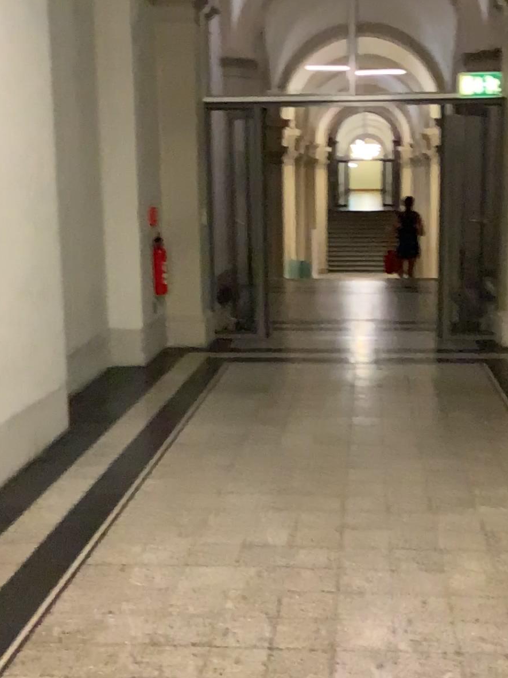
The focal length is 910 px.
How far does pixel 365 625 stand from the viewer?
3.11 meters

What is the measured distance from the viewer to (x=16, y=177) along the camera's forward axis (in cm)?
477

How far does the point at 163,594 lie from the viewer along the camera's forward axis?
3369mm

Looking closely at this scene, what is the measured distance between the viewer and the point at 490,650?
2.91 meters

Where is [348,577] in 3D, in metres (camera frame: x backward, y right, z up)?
(-3.47, 0.36, -0.90)

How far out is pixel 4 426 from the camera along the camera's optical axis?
4.64 metres

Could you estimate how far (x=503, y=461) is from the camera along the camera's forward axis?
4734 mm

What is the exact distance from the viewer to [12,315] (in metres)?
4.74

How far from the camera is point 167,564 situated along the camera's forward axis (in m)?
3.62

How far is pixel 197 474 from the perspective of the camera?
183 inches
